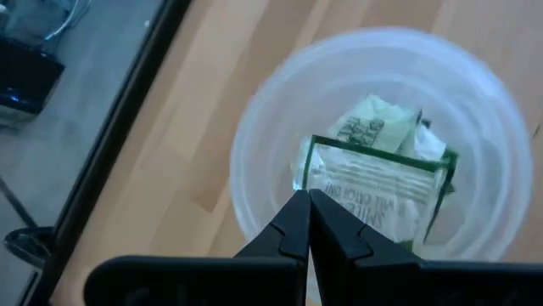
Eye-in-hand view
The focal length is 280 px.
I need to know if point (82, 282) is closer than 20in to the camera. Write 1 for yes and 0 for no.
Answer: 1
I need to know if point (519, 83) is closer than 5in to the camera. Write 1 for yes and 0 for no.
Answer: 0
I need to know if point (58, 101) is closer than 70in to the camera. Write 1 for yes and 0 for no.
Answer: 0
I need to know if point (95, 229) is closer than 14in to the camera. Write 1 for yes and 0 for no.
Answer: 1
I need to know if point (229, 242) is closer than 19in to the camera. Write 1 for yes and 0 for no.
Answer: 1
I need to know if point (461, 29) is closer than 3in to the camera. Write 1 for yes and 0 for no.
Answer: 0
